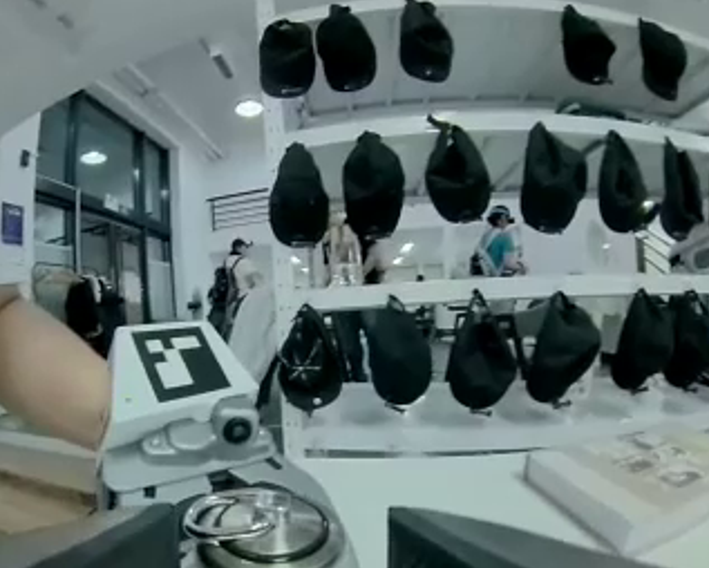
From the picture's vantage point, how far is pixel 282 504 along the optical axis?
98mm

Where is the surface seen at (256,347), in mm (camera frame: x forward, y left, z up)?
(1246, 376, -244)

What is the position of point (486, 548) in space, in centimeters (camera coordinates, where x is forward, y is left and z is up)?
(5.9, -3.1, -5.5)

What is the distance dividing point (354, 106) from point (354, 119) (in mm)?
60

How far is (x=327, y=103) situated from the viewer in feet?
4.528

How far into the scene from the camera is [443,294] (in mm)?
825

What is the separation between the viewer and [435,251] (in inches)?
208.80

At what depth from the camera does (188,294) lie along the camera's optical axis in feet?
18.641

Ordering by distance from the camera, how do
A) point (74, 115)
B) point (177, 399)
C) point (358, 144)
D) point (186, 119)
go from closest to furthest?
point (177, 399) < point (358, 144) < point (74, 115) < point (186, 119)

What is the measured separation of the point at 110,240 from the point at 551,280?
5.256 m

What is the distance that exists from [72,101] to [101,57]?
3.139 metres

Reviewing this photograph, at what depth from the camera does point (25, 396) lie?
0.187 m

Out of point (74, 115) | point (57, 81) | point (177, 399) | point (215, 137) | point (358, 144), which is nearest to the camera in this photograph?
point (177, 399)

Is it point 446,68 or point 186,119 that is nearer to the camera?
point 446,68

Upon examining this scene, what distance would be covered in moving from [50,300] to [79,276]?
0.470 m

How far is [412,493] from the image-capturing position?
35.0 centimetres

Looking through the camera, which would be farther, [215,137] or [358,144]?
[215,137]

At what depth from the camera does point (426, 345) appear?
2.454ft

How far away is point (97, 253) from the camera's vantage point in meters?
3.894

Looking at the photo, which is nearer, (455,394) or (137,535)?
(137,535)

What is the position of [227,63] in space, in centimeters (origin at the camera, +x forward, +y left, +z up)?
(419.0, 161.1, 314.1)

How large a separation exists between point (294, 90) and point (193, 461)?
3.091 feet

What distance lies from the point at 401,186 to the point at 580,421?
76.8cm
